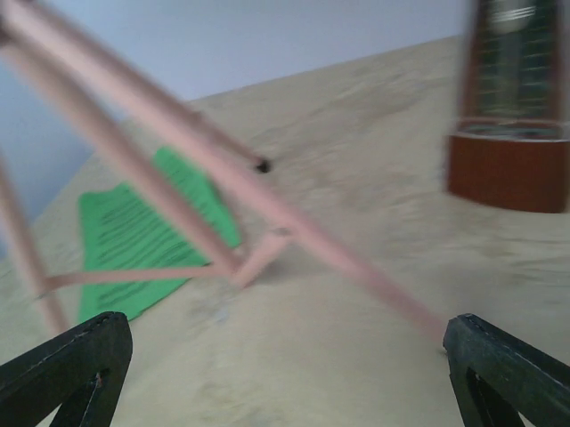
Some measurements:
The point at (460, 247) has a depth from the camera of 274 millimeters.
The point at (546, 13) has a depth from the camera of 190 millimeters.
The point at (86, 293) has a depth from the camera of 433 millimeters.
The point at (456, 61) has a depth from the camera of 431 millimeters.
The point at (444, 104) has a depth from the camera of 389 millimeters.
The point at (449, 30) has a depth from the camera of 469 millimeters.
